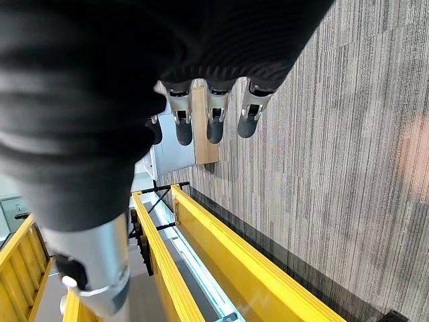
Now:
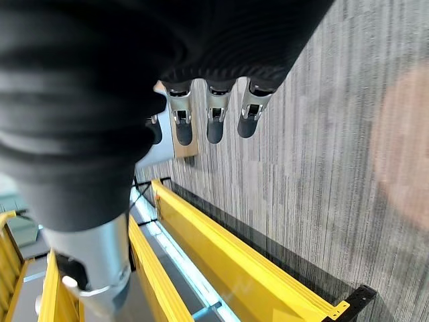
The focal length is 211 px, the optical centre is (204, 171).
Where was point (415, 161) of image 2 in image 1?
out of view
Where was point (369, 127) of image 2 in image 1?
[406, 145]
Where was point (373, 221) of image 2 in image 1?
[407, 244]
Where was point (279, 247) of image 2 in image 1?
[302, 263]
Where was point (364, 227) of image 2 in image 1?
[397, 249]
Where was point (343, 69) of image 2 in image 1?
[379, 83]
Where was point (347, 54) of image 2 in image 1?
[384, 67]
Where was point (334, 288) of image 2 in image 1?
[360, 311]
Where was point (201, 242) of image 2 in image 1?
[219, 251]
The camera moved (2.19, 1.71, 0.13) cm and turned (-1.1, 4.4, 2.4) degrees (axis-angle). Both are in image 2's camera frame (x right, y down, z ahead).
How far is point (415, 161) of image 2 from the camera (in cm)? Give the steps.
Match in image 1: out of view, so can't triangulate
Depth ~ 42.8 cm
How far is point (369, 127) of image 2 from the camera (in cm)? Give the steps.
Match in image 1: (406, 145)
Lens distortion: small
With the camera's turn undone = (406, 145) rotated by (1.1, -4.4, -2.4) degrees = (376, 135)
Disparity in y = 135 - 127 = 8 px, too small to triangulate
Depth ~ 49.0 cm
